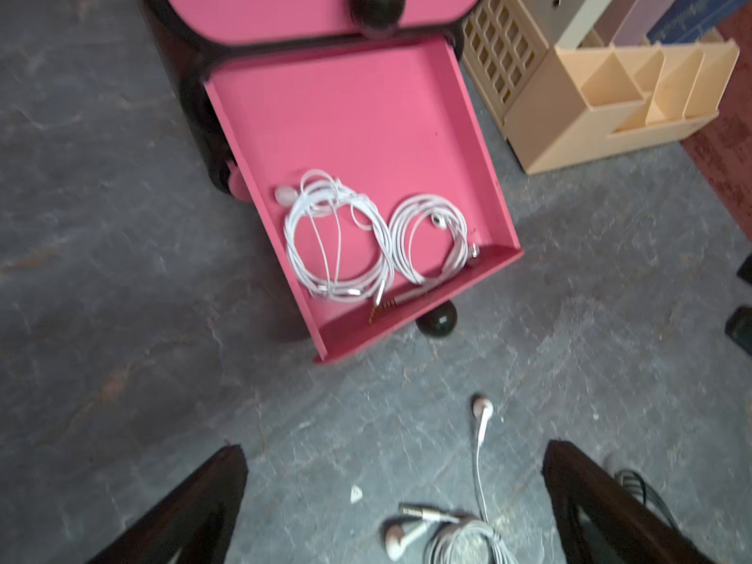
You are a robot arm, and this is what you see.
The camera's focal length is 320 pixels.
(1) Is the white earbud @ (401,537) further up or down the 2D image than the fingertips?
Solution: Down.
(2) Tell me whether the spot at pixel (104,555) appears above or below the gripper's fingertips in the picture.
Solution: Below.
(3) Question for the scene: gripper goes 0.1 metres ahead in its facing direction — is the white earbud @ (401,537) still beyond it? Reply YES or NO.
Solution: NO.
